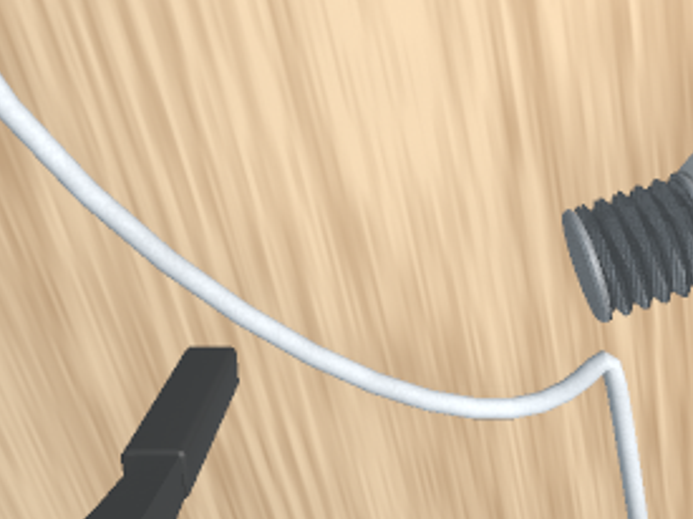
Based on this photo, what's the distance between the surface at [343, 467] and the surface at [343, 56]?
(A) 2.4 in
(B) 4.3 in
(B)
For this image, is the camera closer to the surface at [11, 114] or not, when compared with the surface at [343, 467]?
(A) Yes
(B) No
(A)
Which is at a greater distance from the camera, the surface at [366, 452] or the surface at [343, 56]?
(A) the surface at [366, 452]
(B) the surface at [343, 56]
(A)
